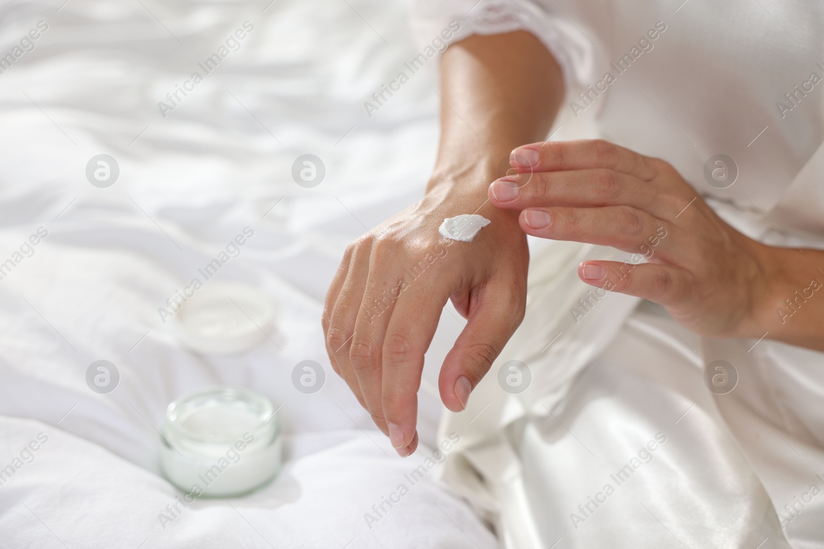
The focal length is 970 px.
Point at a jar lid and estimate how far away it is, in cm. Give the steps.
Pixel: (224, 318)
Edge pixels: (172, 329), (274, 308)
Apparent size = √((274 − 172)² + (329 − 308)²) = 104 px
Actual size ≈ 6.3 cm
Distance = focal length × actual size / apparent size = 970 × 6.3 / 104 = 58.8 cm
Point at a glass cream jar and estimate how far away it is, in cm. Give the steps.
Pixel: (220, 442)
Edge pixels: (160, 453), (279, 431)
Apparent size = √((279 − 160)² + (453 − 431)²) = 121 px
Actual size ≈ 6.2 cm
Distance = focal length × actual size / apparent size = 970 × 6.2 / 121 = 49.7 cm
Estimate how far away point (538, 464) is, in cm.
51.7
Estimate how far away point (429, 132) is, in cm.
75.7
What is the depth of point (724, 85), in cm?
56.3
